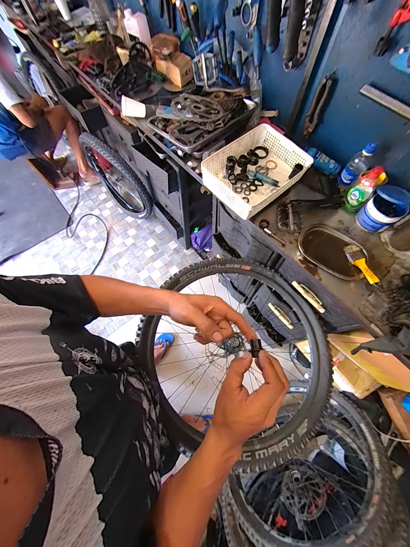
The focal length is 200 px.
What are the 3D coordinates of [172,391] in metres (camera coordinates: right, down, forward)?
(-0.209, 0.748, 1.293)

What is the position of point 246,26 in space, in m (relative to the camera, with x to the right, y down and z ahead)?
(0.143, -0.843, 0.697)

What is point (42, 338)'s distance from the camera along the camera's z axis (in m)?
0.241

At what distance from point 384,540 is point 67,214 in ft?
7.968

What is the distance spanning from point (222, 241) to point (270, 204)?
343 millimetres

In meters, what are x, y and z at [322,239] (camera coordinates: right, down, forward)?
(0.584, -0.169, 1.017)

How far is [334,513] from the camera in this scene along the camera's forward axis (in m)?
0.766

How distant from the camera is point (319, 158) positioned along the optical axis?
73.6 centimetres

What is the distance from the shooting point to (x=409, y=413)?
0.784 metres

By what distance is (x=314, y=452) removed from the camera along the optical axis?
3.606 ft

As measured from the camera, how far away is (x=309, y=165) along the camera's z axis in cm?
70.4

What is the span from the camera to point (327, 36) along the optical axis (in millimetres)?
570

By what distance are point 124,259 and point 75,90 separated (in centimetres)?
114.4

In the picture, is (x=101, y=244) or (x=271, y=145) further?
(x=101, y=244)

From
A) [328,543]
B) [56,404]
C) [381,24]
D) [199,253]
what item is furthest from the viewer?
[199,253]

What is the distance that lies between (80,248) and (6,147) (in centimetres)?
76.1

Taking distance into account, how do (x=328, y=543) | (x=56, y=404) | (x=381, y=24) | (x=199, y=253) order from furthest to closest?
(x=199, y=253), (x=328, y=543), (x=381, y=24), (x=56, y=404)

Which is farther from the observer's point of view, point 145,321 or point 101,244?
point 101,244

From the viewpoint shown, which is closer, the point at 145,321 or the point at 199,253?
the point at 145,321

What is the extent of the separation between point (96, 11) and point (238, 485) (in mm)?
2536

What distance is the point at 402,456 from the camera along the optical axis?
0.870 meters

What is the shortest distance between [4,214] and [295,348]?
8.282ft

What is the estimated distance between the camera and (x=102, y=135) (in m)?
1.450
